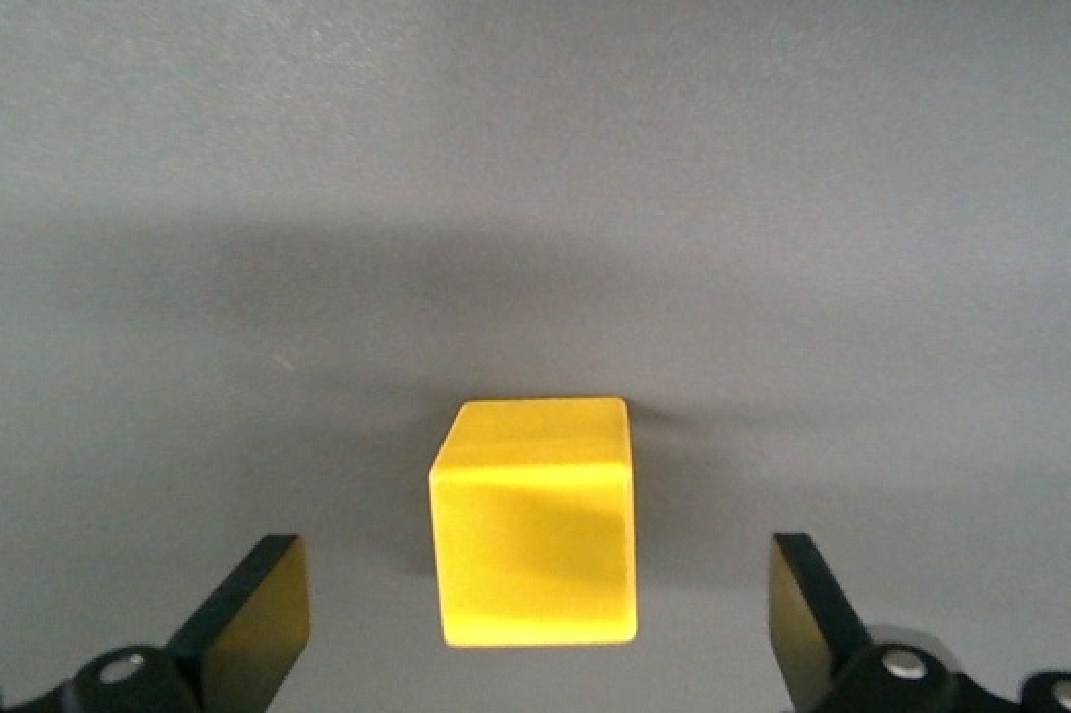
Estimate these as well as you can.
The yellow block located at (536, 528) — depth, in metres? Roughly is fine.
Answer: ~0.19 m
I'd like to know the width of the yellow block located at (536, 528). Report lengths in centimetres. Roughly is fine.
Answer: ~5 cm
